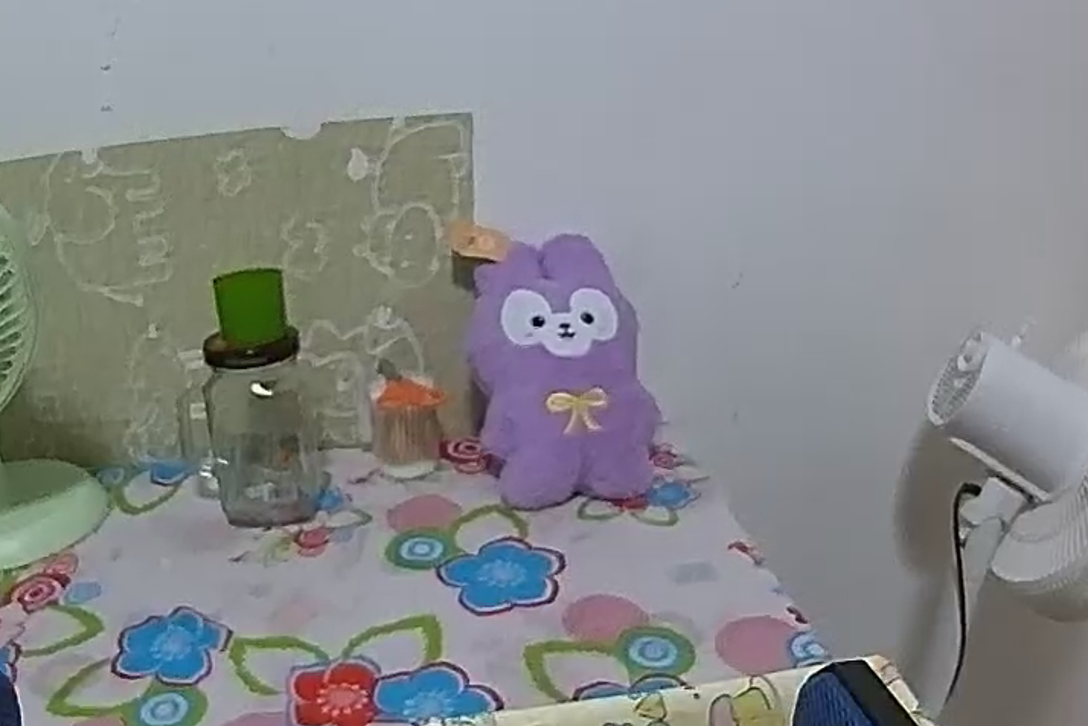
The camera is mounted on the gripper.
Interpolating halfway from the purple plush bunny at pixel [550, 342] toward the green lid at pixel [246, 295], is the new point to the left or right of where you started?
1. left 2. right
1
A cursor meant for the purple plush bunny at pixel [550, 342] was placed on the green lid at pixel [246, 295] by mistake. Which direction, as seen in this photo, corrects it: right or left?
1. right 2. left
1
